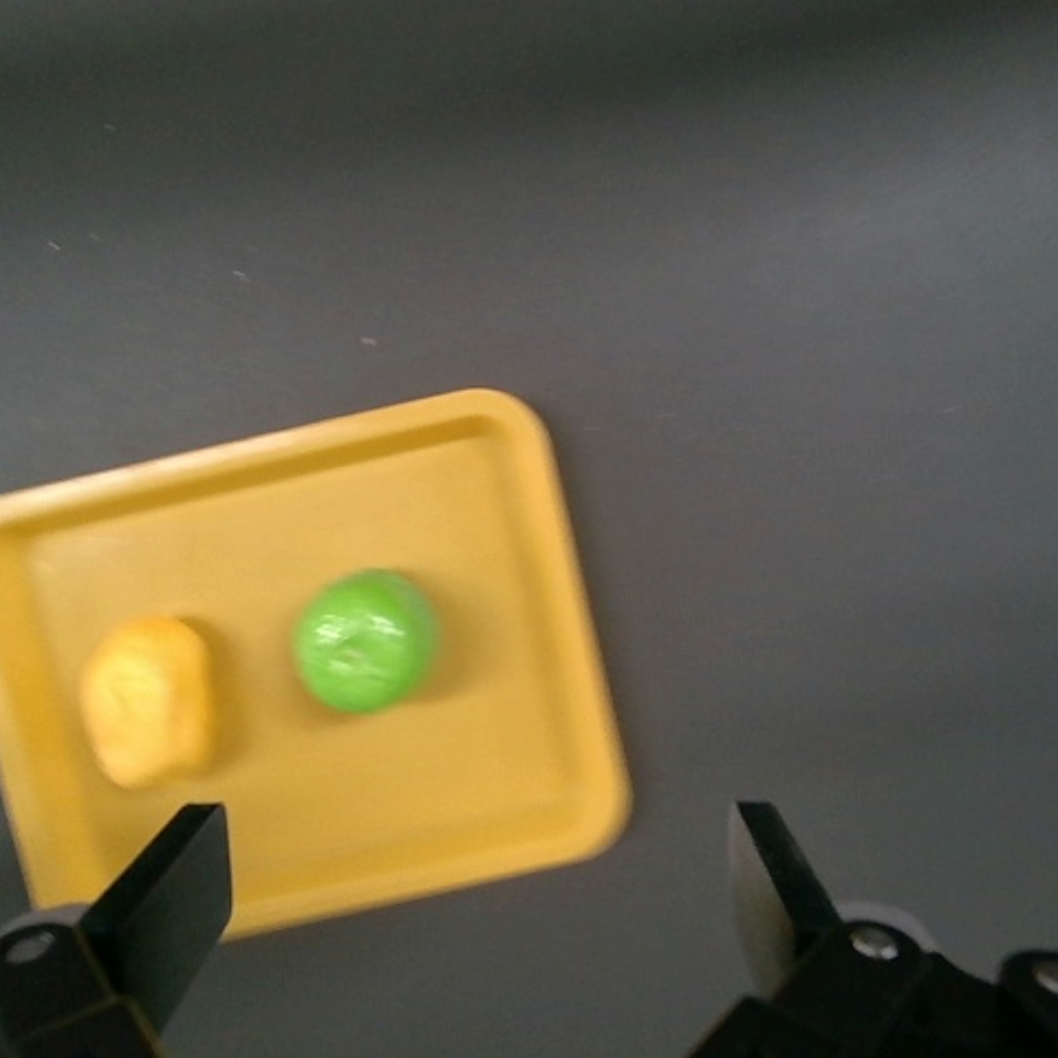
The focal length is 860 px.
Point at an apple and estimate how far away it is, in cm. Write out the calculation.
Position in the image: (364, 640)
Edges: (314, 694), (420, 588)
Size in the image = √((420 − 314)² + (694 − 588)²) = 150 px
True size ≈ 7.8 cm
Distance = focal length × true size ÷ size in the image = 860 × 7.8 ÷ 150 = 44.7 cm
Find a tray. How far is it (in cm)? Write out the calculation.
Position in the image: (470, 772)
Edges: (233, 444), (340, 913)
Size in the image = √((340 − 233)² + (913 − 444)²) = 481 px
True size ≈ 26.6 cm
Distance = focal length × true size ÷ size in the image = 860 × 26.6 ÷ 481 = 47.6 cm
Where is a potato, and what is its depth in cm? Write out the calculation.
Position in the image: (150, 699)
Edges: (133, 619), (161, 780)
Size in the image = √((161 − 133)² + (780 − 619)²) = 163 px
True size ≈ 8.6 cm
Distance = focal length × true size ÷ size in the image = 860 × 8.6 ÷ 163 = 45.4 cm
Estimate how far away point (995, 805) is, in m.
0.50
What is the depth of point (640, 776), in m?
0.50
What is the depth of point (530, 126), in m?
0.47
